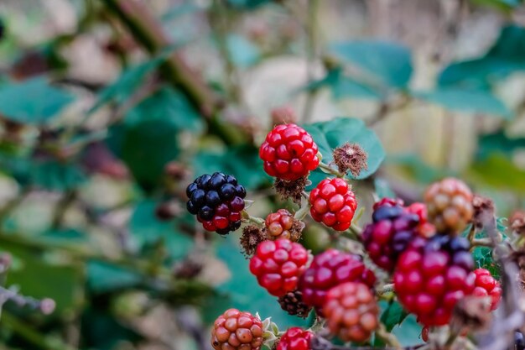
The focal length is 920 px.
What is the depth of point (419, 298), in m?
0.21
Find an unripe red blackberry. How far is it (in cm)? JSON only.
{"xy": [434, 277], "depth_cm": 21.3}
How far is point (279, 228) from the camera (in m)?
0.26
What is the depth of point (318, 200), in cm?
27.0
